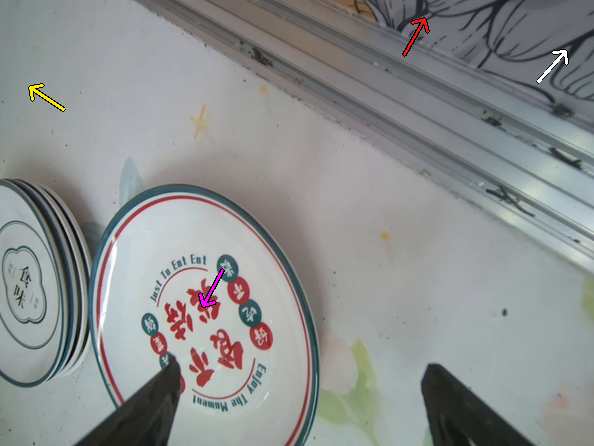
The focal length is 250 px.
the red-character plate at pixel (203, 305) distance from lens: 184 millimeters
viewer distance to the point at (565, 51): 121 millimeters
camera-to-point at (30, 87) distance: 267 millimeters
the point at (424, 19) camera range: 158 millimeters
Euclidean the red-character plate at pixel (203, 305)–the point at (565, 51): 247 millimeters
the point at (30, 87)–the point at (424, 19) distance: 365 millimeters
